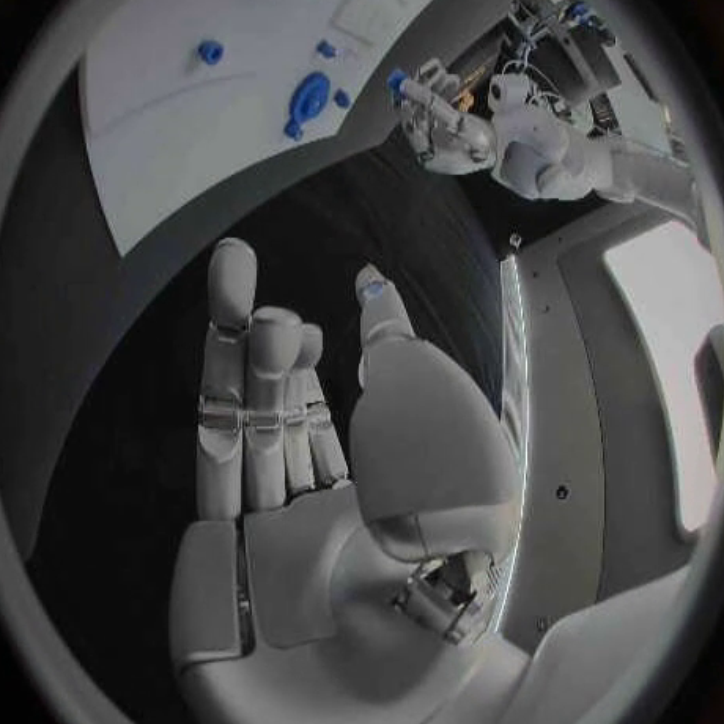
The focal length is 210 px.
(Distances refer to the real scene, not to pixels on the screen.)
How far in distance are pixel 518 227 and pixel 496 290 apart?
106.4 cm

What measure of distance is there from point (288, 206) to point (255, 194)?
0.452 meters

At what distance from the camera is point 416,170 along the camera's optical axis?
1387mm

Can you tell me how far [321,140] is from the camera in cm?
31.0

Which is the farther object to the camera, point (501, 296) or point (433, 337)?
point (501, 296)

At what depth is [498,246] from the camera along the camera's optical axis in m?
2.530

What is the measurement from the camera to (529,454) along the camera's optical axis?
55.41 inches

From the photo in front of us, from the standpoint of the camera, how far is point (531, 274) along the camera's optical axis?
2.038 m

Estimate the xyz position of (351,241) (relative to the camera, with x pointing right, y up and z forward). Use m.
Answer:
(-0.040, 0.404, 0.830)

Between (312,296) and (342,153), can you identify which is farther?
(312,296)

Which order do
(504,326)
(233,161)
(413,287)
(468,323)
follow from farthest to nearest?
(504,326), (468,323), (413,287), (233,161)

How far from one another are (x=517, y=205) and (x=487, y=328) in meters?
1.717

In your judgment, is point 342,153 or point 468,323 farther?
point 468,323

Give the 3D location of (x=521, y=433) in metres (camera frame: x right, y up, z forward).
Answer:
(1.359, -0.481, 1.467)

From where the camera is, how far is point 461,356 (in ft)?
4.119

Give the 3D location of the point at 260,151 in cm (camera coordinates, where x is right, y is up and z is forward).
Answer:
(-12.5, 21.4, 19.8)

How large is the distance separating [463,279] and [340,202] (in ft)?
3.587

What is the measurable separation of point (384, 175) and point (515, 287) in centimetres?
205.3

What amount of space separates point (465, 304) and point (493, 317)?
0.636 meters

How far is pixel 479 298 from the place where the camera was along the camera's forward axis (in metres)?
1.626

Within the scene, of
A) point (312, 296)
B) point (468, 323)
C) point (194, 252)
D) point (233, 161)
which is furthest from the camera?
point (468, 323)

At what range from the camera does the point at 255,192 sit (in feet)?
0.889

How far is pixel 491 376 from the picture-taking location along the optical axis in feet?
5.042
